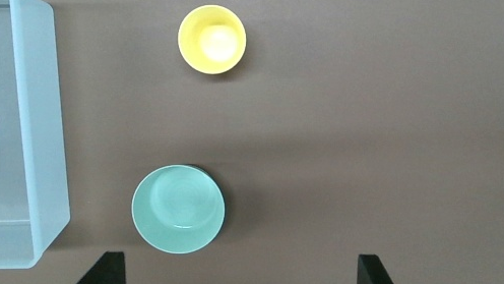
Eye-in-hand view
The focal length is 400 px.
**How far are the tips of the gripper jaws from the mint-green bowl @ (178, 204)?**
~16.3 in

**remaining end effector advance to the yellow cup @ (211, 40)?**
~14.5 in

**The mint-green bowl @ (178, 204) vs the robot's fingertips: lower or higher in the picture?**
higher

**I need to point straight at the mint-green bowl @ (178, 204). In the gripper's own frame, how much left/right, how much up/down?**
left 4.6 in, down 4.0 in

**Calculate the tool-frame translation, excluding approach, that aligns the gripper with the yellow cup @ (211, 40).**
left 2.6 in, up 4.9 in

